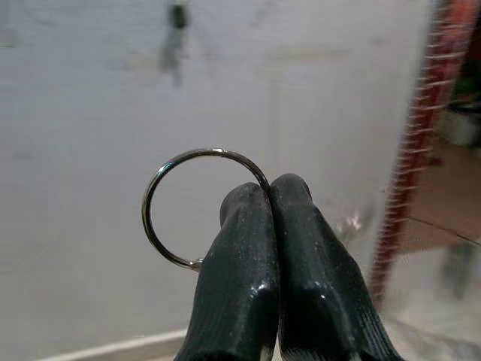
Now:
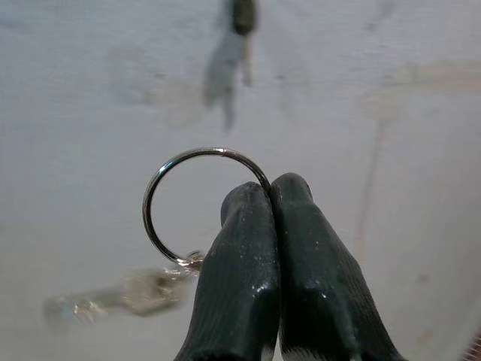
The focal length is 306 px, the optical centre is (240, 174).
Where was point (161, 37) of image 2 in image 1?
[134, 30]
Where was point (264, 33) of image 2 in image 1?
[193, 28]
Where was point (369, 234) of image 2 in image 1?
[281, 165]
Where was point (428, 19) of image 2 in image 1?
[287, 20]
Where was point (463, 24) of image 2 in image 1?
[308, 24]
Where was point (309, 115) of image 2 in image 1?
[226, 78]
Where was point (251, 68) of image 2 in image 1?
[187, 49]
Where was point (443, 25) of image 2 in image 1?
[297, 24]
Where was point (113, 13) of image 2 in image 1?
[106, 17]
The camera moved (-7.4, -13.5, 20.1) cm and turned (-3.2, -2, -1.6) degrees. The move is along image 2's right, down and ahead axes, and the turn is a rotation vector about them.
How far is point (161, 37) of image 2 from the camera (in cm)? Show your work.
Match in image 1: (134, 30)
Lens distortion: small
With the camera's turn undone = (134, 30) rotated by (3.2, 2, 1.6) degrees = (147, 7)
Disparity in y = 7 - 37 = -30 px
Pixels from centre = 7 - 174 = -167 px
Depth = (focal length * move down - pixels from centre * move ahead) / disparity = (306 * (-13.5) - (-167) * 20.1) / (-30) = (-4131 - (-3356.7)) / (-30) = -774.3 / (-30) = 25.8 cm
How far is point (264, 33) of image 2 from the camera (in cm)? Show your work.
Match in image 1: (193, 28)
Lens distortion: small
With the camera's turn undone = (193, 28) rotated by (3.2, 2, 1.6) degrees = (207, 6)
Disparity in x = 207 - 264 = -57 px
Pixels from centre = 207 - 240 = -33 px
Depth = (focal length * move right - pixels from centre * move ahead) / disparity = (306 * (-7.4) - (-33) * 20.1) / (-57) = (-2264.4 - (-663.3)) / (-57) = -1601.1 / (-57) = 28.1 cm
